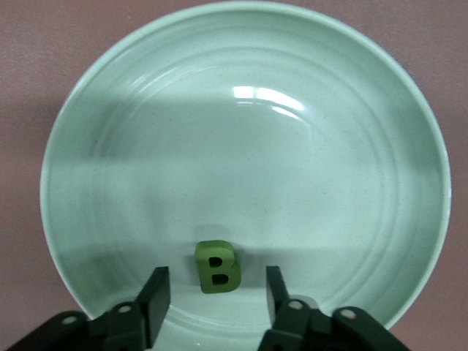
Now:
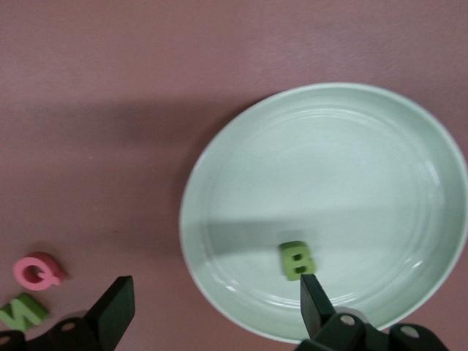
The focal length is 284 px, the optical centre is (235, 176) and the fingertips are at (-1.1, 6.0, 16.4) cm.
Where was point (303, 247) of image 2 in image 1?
[224, 249]
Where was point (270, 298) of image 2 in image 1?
[181, 316]
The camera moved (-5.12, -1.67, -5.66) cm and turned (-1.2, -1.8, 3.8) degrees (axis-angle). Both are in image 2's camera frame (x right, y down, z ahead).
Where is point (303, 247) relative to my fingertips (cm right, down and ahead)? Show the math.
In image 1: (224, 249)
Lens distortion: small
With the camera's turn undone = (224, 249) rotated by (1.2, 1.8, -3.8) degrees = (238, 243)
Parallax in x = 238 − 303 = -65 px
Pixels from centre = 238 − 235 = 3 px
Depth = (focal length × move right − pixels from centre × move ahead) / parallax = (284 × (-5.12) − 3 × (-5.66)) / (-65) = (-1454.08 − (-16.98)) / (-65) = -1437.1 / (-65) = 22.1 cm
Right of the camera = (x − centre x) × depth / focal length = (303 − 235) × 22.1 / 284 = 5.3 cm
Down from the camera = (y − centre y) × depth / focal length = (247 − 176) × 22.1 / 284 = 5.5 cm
From the fingertips = (right, down, depth) − fingertips = (5.3, 5.5, 22.1) − (-1.1, 6.0, 16.4) = (6.4, -0.5, 5.7) cm
Would closing now pinch that exact spot? no
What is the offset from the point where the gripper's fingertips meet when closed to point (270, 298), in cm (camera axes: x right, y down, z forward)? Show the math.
In image 1: (181, 316)
Lens distortion: small
With the camera's turn undone = (181, 316) rotated by (1.2, 1.8, -3.8) degrees = (200, 311)
Parallax in x = 200 − 270 = -70 px
Pixels from centre = 200 − 235 = -35 px
Depth = (focal length × move right − pixels from centre × move ahead) / parallax = (284 × (-5.12) − (-35) × (-5.66)) / (-70) = (-1454.08 − 198.1) / (-70) = -1652.18 / (-70) = 23.6 cm
Right of the camera = (x − centre x) × depth / focal length = (270 − 235) × 23.6 / 284 = 2.9 cm
Down from the camera = (y − centre y) × depth / focal length = (298 − 176) × 23.6 / 284 = 10.1 cm
From the fingertips = (right, down, depth) − fingertips = (2.9, 10.1, 23.6) − (-1.1, 6.0, 16.4) = (4.0, 4.1, 7.2) cm
Would closing now pinch that exact spot? no
